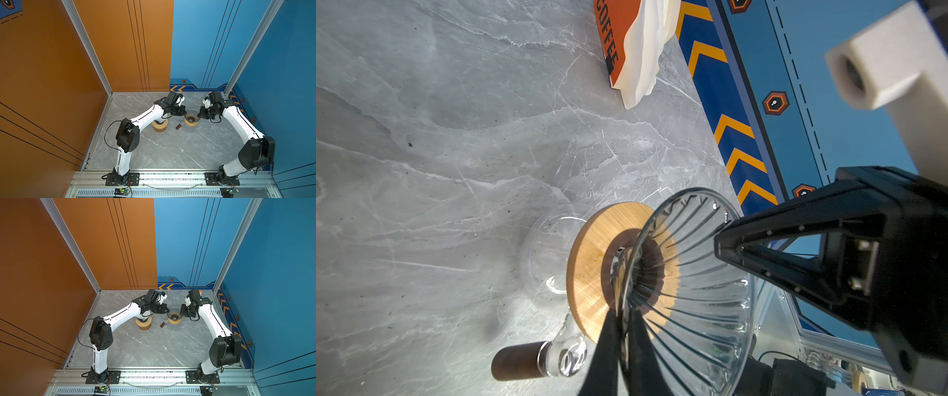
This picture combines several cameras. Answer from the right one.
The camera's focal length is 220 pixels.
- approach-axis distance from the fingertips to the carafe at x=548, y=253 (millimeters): 134
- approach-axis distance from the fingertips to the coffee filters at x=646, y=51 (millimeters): 257
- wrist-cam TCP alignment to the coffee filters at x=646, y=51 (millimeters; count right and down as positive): 32, -111
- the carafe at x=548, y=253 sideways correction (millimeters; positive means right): -82
